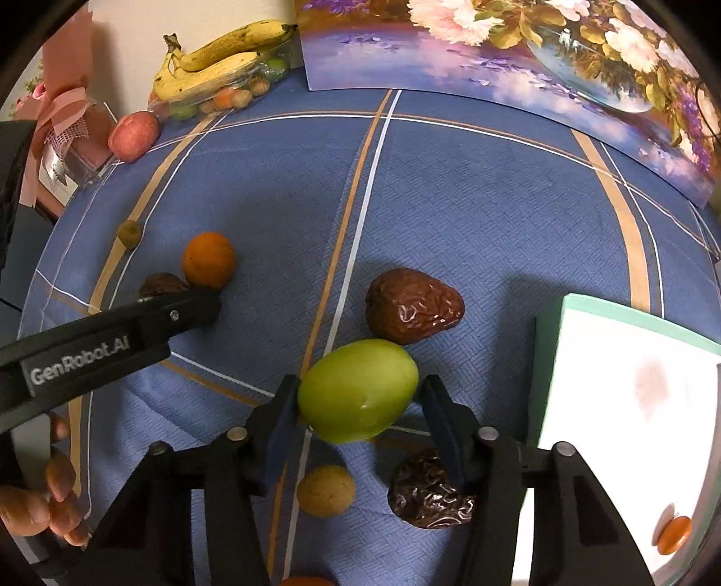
Moving the small orange fruit at [208, 257] toward the green fruit at [354, 393]: is that a move to the left or to the right in this view?
(A) right
(B) left
=> (A)
From this view, does the green fruit at [354, 393] appear narrower than 2.2 centimeters?
(A) Yes
(B) No
=> (B)
Compared with the small orange fruit at [208, 257], is the green fruit at [354, 393] down or up in the picture?
(A) up
(B) down
=> (B)
